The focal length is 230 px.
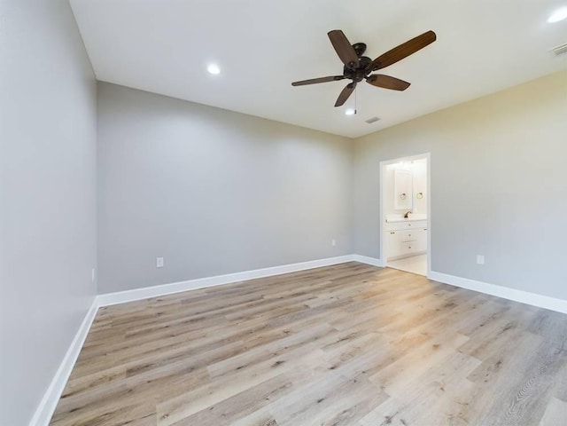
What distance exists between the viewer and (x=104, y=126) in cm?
278

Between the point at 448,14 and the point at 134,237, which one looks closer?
the point at 448,14

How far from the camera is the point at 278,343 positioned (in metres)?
1.98

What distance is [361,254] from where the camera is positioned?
197 inches

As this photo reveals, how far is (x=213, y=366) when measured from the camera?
171 centimetres

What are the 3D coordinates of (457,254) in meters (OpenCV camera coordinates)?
(2.61, 0.62, 3.46)

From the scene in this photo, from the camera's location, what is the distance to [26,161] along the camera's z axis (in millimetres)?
1107

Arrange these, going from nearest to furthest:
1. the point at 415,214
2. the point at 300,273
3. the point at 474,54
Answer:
1. the point at 474,54
2. the point at 300,273
3. the point at 415,214

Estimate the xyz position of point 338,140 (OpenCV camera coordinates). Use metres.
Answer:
(1.18, -1.53, 4.90)

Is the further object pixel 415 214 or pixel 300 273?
pixel 415 214

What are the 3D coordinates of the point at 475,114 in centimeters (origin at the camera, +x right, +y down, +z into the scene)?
(269, -138, 323)

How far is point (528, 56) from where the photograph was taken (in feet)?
7.63

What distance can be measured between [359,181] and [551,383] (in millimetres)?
3927

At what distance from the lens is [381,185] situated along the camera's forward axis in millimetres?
4543

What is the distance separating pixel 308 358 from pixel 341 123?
12.4 ft

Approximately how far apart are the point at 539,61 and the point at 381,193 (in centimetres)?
256

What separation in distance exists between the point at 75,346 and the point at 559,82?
5.38m

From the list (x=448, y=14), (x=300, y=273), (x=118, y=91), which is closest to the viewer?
(x=448, y=14)

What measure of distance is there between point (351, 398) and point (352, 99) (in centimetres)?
333

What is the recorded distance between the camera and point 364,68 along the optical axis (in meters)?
2.11

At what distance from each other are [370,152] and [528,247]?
283cm

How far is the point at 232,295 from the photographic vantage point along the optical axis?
121 inches

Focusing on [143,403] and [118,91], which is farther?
[118,91]
